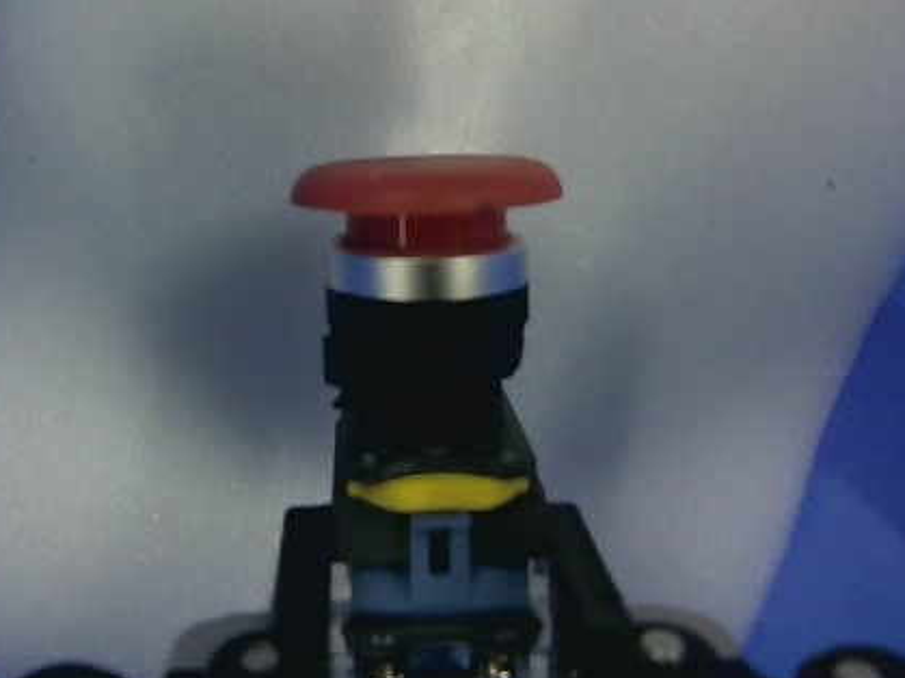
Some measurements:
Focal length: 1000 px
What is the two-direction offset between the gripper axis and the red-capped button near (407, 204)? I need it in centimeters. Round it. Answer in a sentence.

Along its own axes, the gripper should go toward the red-capped button near (407, 204) by 1 centimeter left and 6 centimeters up.

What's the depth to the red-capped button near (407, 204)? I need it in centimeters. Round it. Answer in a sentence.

The range from the camera to the red-capped button near (407, 204) is 14 centimeters.

